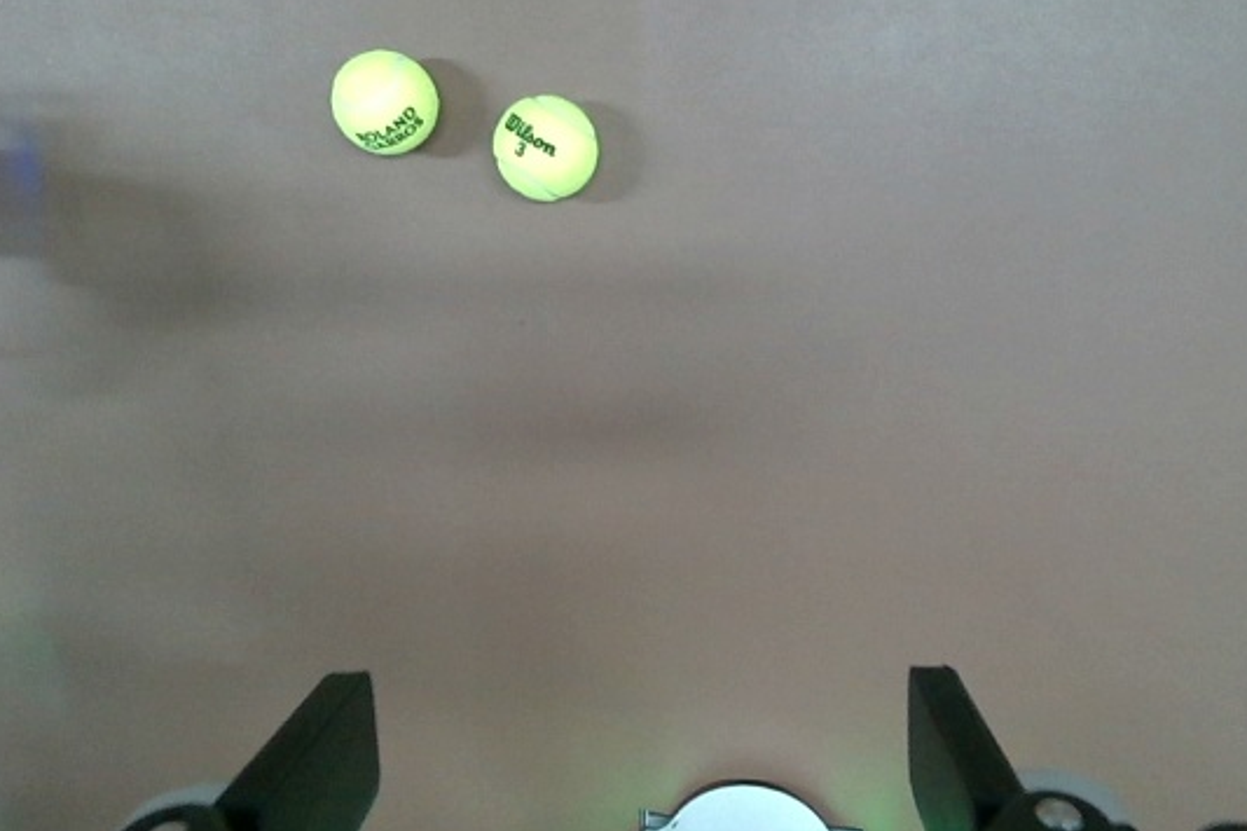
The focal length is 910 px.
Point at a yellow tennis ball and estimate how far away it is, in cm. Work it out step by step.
Position in the image: (387, 104)
Endpoints: (333, 101), (438, 101)
Size in pixels = 438 - 333 = 105 px
Actual size ≈ 6.7 cm
Depth = focal length · actual size / size in pixels = 910 · 6.7 / 105 = 58.1 cm
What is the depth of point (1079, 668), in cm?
70.4
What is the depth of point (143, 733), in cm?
79.9
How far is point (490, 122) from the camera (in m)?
0.641
